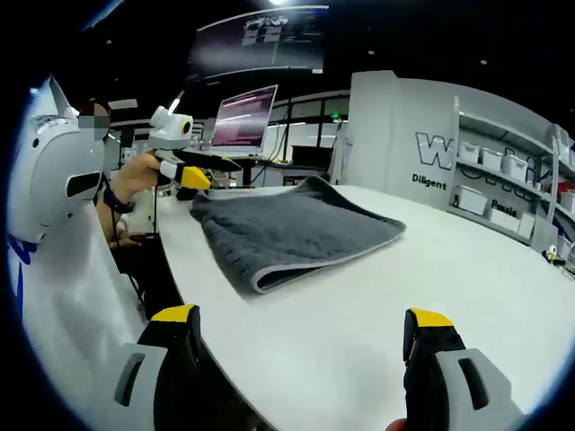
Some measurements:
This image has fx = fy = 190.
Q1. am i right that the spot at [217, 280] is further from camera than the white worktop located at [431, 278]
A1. nope

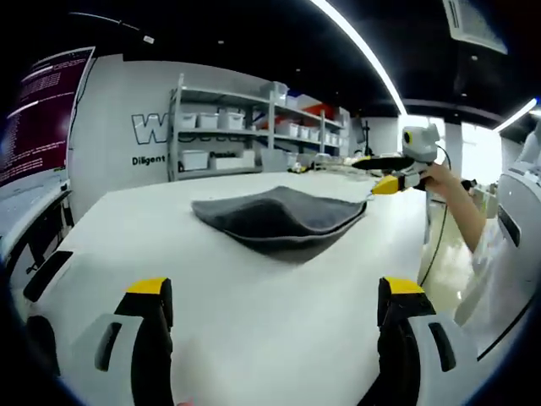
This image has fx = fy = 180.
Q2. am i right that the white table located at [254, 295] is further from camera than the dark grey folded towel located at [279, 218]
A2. nope

